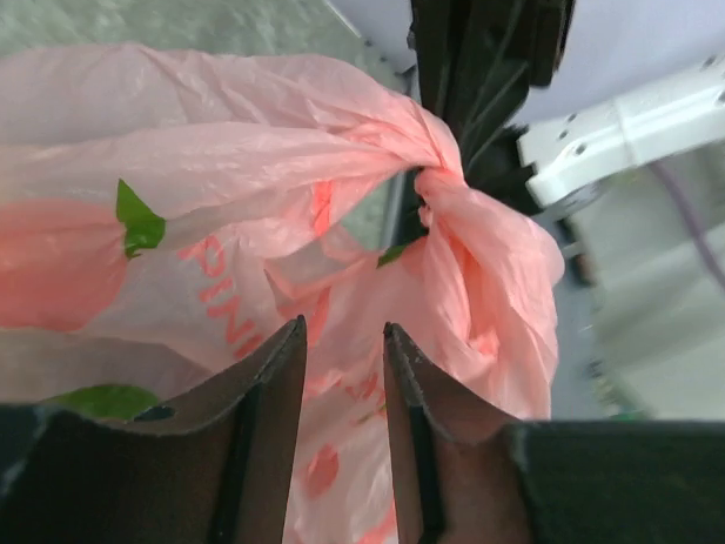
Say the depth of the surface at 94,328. 16.2 centimetres
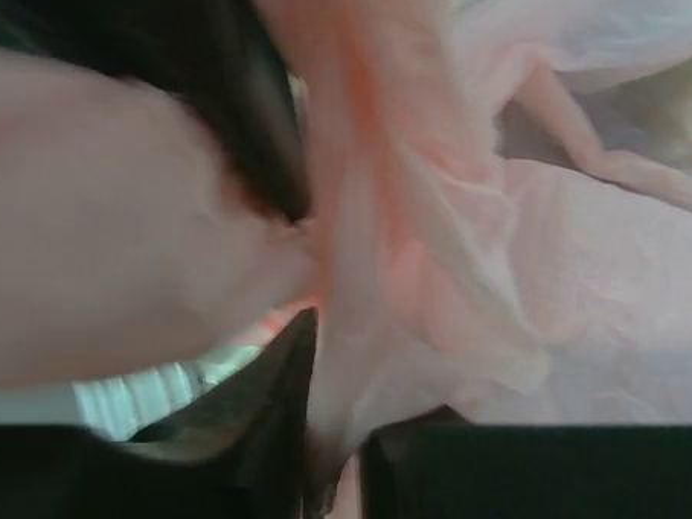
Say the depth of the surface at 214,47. 8.0 centimetres
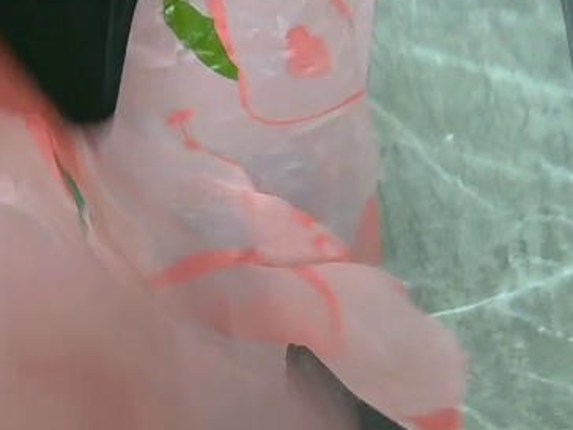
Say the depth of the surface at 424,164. 34.3 centimetres
